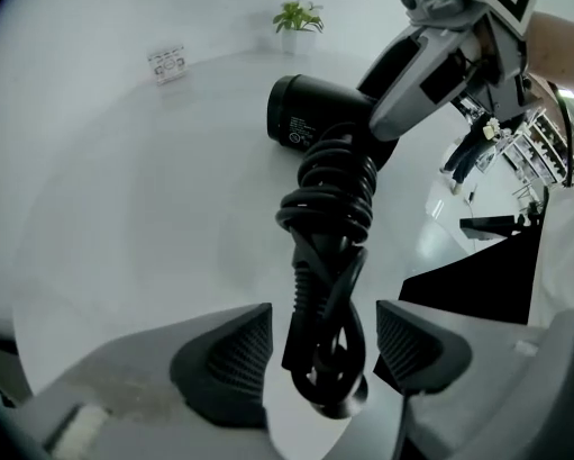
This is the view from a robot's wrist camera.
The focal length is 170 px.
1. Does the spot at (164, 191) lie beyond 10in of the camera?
No
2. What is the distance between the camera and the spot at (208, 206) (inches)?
Around 6.7in.
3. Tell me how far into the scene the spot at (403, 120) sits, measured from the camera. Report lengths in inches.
About 3.3in from the camera.
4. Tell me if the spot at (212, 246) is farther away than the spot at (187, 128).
No
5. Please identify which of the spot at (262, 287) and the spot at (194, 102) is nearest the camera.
Should be the spot at (262, 287).
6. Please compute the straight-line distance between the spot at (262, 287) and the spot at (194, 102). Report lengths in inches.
10.7in or so.
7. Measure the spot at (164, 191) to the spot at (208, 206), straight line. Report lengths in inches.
Straight line: 2.3in.
